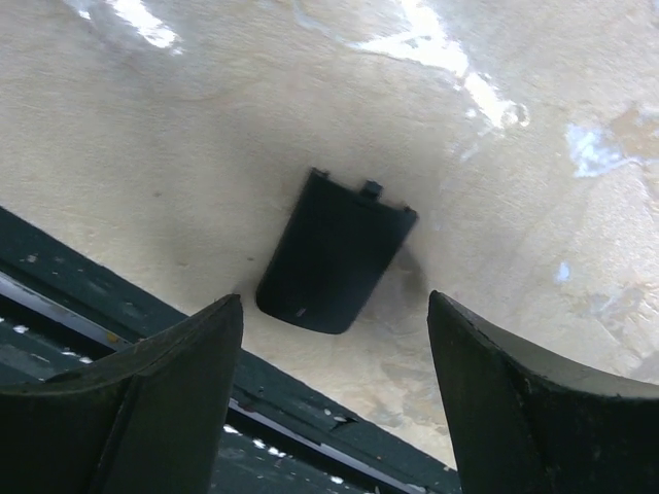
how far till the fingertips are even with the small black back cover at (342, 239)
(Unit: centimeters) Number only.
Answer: 0.8
